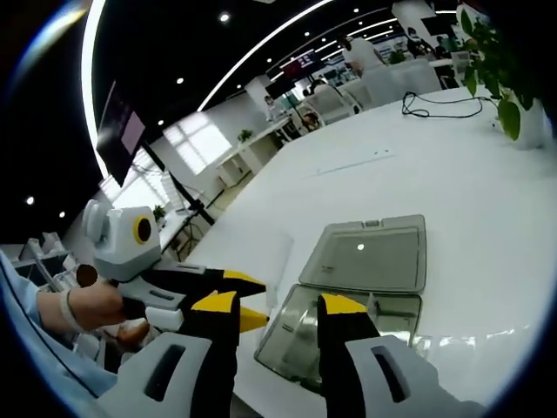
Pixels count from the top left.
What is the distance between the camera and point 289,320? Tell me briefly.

Looks like 213 mm.

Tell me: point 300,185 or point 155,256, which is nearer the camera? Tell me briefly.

The closer one is point 155,256.

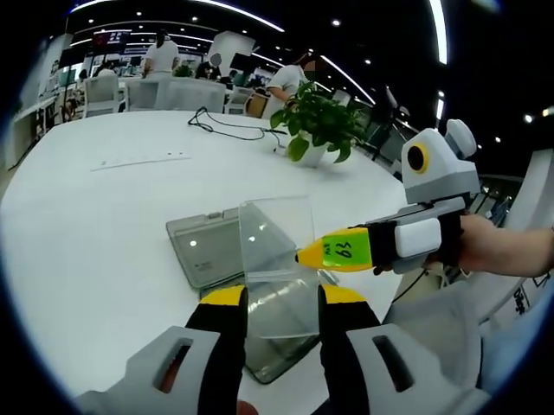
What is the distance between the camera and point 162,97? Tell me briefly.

Looks like 725 mm.

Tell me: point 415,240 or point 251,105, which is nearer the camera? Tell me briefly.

The closer one is point 415,240.

